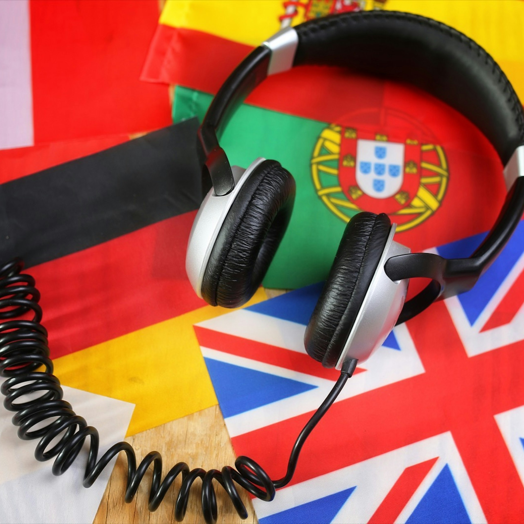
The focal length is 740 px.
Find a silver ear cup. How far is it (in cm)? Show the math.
Position in the image: (378, 309)
Endpoints: (340, 368), (395, 224)
Size in the image = sqrt((395 - 340)^2 + (368 - 224)^2) = 154 px
True size: about 6.9 cm
Depth = focal length * true size / size in the image = 740 * 6.9 / 154 = 33.2 cm
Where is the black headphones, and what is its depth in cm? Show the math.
Position in the image: (366, 237)
Endpoints: (237, 306), (469, 39)
Size in the image = sqrt((469 - 237)^2 + (306 - 39)^2) = 354 px
True size: about 17.0 cm
Depth = focal length * true size / size in the image = 740 * 17.0 / 354 = 35.5 cm
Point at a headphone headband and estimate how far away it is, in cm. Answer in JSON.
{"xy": [417, 68], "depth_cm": 42.2}
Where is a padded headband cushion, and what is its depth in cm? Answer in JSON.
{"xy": [421, 65], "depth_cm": 41.9}
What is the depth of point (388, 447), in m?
0.381
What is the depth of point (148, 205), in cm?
41.8
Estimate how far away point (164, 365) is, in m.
0.389
